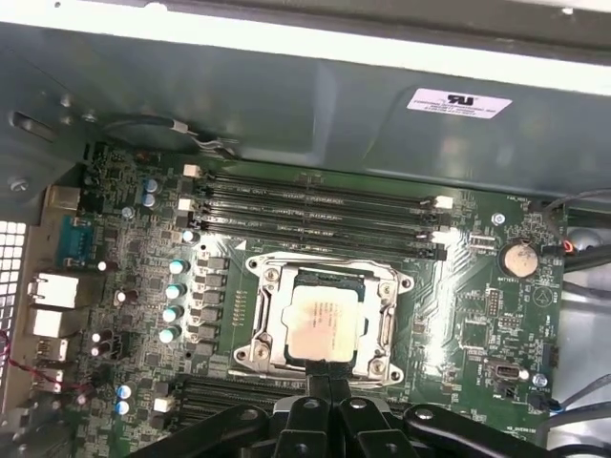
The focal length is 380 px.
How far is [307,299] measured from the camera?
0.744 feet

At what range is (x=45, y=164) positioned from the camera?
0.175 m

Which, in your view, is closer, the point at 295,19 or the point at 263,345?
the point at 295,19

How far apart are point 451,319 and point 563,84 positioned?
0.173 m

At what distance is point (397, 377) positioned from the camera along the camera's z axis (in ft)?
0.763

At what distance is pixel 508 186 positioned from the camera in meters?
0.229

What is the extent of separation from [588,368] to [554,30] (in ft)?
0.804

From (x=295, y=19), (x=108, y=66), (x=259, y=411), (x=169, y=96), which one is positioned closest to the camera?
(x=295, y=19)

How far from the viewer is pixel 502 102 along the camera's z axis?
0.121 m

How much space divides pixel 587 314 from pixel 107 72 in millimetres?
304

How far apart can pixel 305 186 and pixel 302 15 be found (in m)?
0.151

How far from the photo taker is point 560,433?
24.3 cm

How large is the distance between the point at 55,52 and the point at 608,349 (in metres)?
0.337

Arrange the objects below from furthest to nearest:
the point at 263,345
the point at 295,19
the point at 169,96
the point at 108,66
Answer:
the point at 263,345, the point at 169,96, the point at 108,66, the point at 295,19

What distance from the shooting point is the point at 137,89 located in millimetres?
152

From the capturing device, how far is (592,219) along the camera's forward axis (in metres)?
0.251

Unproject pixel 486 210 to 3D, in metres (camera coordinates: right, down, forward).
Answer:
(0.114, -0.015, 0.238)

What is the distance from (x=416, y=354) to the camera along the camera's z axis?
0.764ft

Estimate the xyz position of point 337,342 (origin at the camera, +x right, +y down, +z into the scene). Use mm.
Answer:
(19, 65, 225)

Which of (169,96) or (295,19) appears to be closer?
(295,19)

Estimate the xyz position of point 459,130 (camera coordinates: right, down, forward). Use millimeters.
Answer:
(62, -41, 150)

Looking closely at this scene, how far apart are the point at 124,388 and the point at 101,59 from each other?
0.607 feet

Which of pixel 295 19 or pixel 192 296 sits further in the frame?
pixel 192 296
